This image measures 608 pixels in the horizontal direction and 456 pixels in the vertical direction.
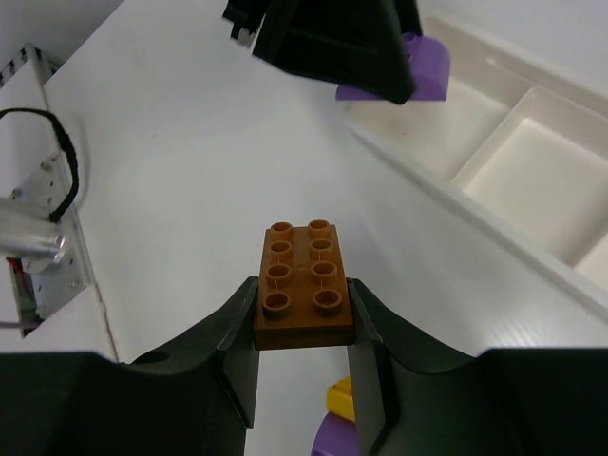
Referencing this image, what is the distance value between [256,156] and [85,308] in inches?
10.27

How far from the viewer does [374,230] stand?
0.303 metres

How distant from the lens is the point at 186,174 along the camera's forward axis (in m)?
0.397

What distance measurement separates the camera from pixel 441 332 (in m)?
0.269

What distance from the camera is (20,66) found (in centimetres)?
57.1

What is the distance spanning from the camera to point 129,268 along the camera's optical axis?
1.326 feet

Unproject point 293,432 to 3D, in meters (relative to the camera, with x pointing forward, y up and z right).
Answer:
(0.297, -0.160, -0.014)

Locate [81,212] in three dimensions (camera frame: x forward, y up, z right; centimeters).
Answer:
(45.6, 2.5, -28.3)

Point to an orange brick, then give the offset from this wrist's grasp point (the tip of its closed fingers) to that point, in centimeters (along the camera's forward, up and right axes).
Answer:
(302, 283), offset (-1.7, 0.4, 0.0)

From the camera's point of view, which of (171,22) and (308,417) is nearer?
(308,417)

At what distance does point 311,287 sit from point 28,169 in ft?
1.787

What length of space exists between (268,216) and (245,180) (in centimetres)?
4.7

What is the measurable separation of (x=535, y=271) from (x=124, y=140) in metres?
0.447

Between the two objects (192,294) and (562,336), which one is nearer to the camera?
(562,336)

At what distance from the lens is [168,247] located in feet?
1.272

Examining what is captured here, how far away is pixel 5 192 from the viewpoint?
51.5 cm

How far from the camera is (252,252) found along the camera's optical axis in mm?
346

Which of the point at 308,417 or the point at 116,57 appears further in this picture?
the point at 116,57
